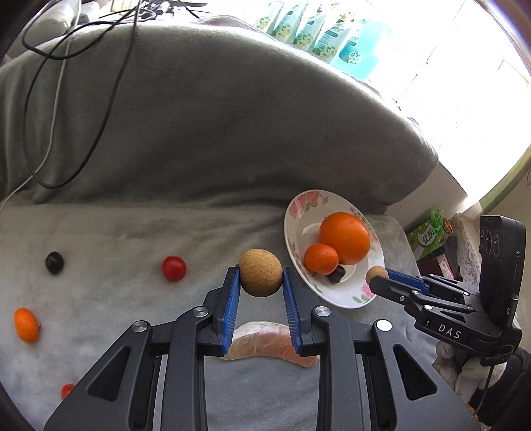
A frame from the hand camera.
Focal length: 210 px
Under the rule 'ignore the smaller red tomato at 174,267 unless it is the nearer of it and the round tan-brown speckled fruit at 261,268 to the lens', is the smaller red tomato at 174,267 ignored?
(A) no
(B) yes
B
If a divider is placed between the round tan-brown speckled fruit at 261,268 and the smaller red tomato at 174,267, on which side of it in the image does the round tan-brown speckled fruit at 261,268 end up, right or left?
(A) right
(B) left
A
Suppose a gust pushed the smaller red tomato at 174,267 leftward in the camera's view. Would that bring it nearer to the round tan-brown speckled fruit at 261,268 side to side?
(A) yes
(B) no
B
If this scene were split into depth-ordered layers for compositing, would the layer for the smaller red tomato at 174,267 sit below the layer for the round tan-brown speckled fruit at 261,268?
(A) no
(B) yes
B
